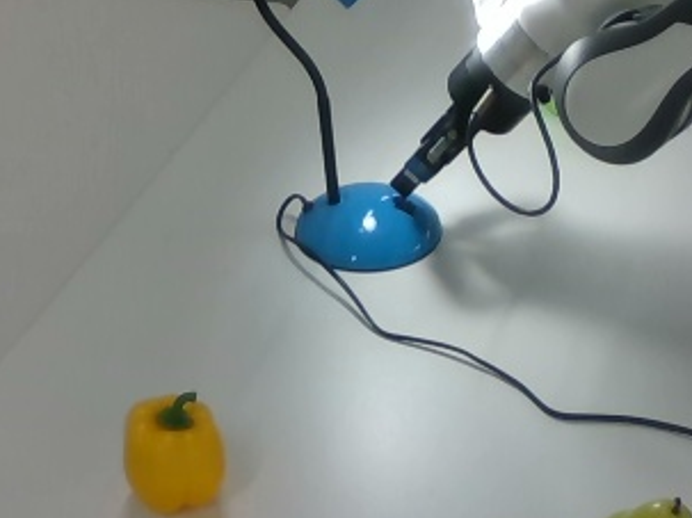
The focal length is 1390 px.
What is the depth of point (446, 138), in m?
1.21
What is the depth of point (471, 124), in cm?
119.2
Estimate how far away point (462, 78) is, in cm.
118.2
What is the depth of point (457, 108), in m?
1.19
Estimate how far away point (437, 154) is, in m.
1.20
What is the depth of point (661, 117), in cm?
100.4
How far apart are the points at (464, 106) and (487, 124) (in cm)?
2.5
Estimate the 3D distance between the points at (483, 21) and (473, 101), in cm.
6.6
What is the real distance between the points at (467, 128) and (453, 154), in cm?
4.7
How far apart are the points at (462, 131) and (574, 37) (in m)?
0.14
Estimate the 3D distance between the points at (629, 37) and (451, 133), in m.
0.24
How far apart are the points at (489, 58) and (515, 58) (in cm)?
2.4
